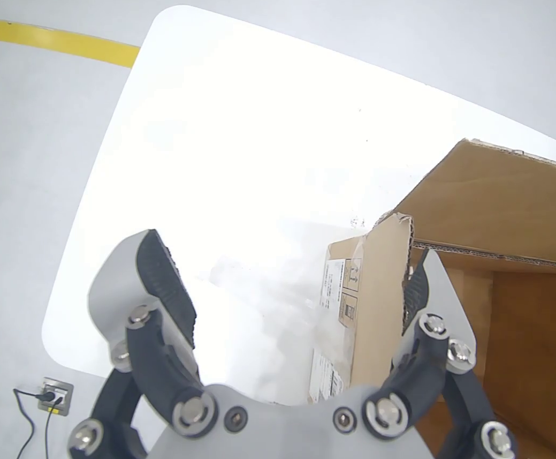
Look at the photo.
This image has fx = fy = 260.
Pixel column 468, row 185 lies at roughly 0.157 m from the camera.
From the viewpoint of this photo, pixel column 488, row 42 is 1.222 m away.
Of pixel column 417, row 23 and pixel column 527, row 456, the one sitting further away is pixel column 417, row 23.
